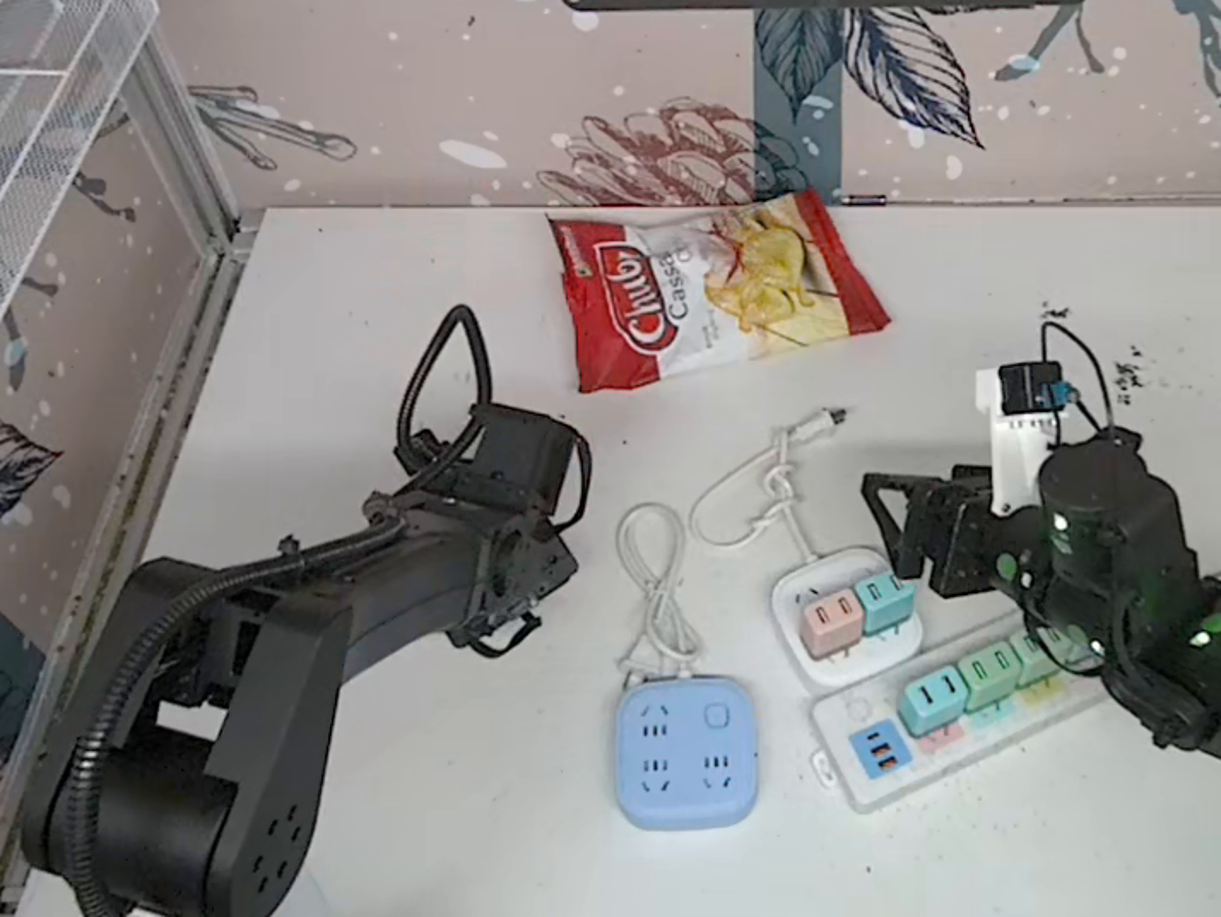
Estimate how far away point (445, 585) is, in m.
0.65
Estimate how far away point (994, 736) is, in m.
0.87
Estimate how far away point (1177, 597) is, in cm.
65.9
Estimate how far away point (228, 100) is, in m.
1.18
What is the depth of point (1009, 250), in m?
1.21
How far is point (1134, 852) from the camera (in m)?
0.84
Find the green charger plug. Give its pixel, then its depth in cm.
(984, 678), 84.9 cm
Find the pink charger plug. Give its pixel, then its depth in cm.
(830, 628), 87.5 cm
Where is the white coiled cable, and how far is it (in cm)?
(652, 539), 100.1 cm
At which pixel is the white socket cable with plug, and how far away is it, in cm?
(826, 420), 104.6 cm
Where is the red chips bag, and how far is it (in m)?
(648, 296), 1.098 m
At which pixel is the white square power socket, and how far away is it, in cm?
(871, 659), 90.3 cm
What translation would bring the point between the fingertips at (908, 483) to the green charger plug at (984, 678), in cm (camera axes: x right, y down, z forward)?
5.2, 13.4, 0.3
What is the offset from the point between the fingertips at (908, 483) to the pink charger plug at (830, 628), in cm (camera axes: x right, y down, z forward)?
-5.2, 10.6, 2.9
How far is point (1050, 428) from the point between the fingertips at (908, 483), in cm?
13.7
